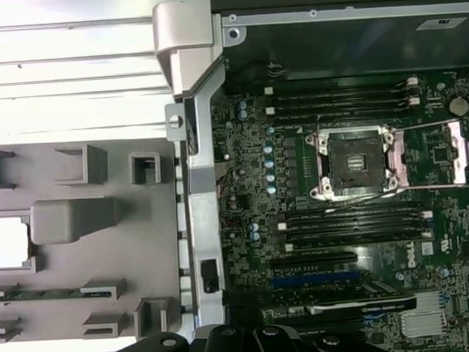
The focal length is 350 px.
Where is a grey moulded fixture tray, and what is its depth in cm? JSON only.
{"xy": [75, 219], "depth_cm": 23.5}
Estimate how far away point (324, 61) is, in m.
0.32
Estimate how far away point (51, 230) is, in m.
0.23
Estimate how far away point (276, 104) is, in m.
0.36
